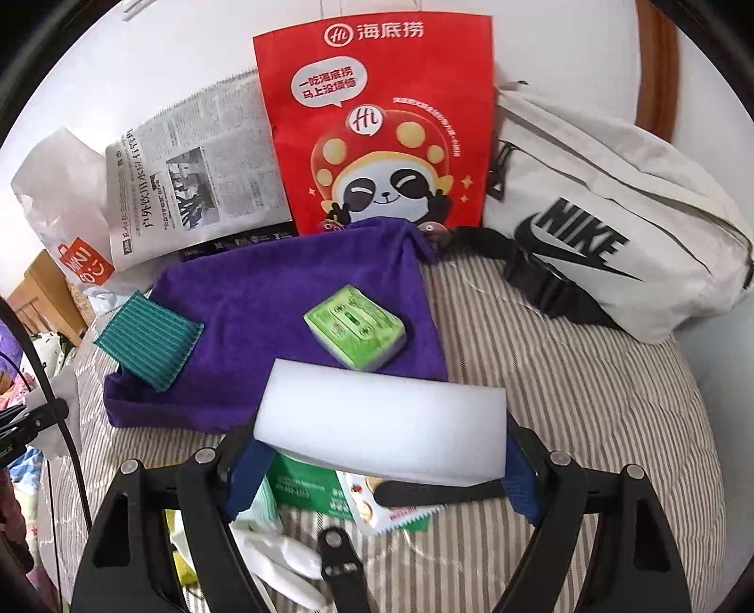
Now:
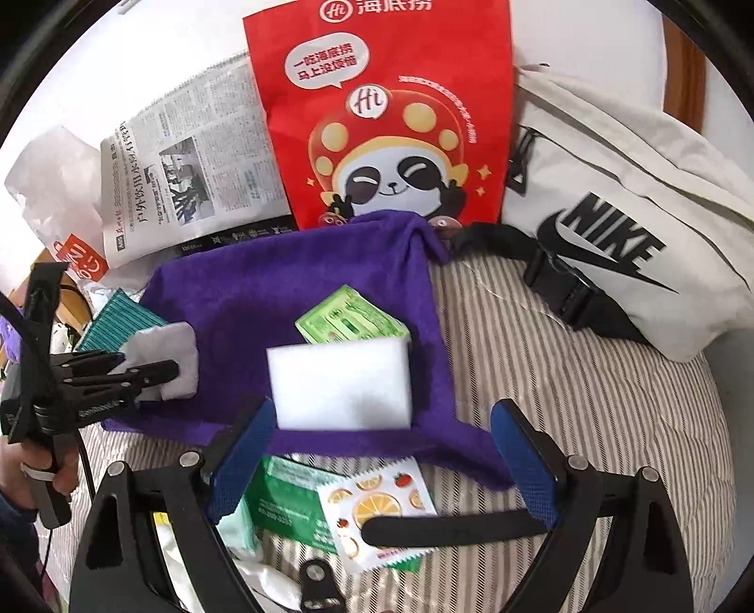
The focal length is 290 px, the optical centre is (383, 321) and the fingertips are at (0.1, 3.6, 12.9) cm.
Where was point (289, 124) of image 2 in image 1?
[293, 138]
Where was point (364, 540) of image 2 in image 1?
[376, 502]
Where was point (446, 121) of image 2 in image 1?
[434, 138]
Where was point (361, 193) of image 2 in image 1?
[357, 201]
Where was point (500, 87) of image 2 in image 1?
[480, 107]
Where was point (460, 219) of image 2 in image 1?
[446, 224]
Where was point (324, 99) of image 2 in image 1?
[326, 117]
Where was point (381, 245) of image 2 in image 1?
[375, 248]
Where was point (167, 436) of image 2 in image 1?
[182, 426]
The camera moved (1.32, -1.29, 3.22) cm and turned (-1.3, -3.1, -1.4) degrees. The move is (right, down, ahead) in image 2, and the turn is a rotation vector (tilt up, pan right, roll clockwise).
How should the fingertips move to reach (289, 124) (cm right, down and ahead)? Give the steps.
Match in image 1: (293, 138)
Lens distortion: too large to triangulate
Depth by eye ≈ 21.8 cm
Right of the camera ≈ -8.9 cm
Down from the camera ≈ -18.7 cm
From the fingertips = (right, down, depth) − fingertips = (-8.9, -18.7, 21.8) − (0.1, 3.6, 12.9) = (-9.0, -22.3, 8.9) cm
Between the fingers? no
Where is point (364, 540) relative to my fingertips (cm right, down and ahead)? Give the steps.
Match in image 1: (376, 502)
Lens distortion: too large to triangulate
Depth by eye ≈ 13.4 cm
Right of the camera ≈ -1.1 cm
Down from the camera ≈ 12.8 cm
From the fingertips = (right, down, depth) − fingertips = (-1.1, 12.8, 13.4) − (0.1, 3.6, 12.9) = (-1.2, 9.2, 0.5) cm
Between the fingers? no
